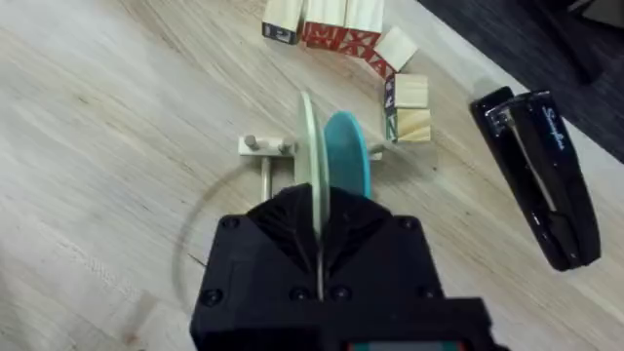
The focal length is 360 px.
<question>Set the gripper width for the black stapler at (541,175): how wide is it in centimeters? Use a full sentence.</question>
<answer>The width across the black stapler at (541,175) works out to 6.4 centimeters.</answer>
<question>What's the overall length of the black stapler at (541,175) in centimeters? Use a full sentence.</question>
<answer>A ruler laid along the black stapler at (541,175) would read about 17.5 centimeters.</answer>
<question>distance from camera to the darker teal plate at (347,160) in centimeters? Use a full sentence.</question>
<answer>The estimated depth of the darker teal plate at (347,160) from the camera is 23.9 centimeters.</answer>
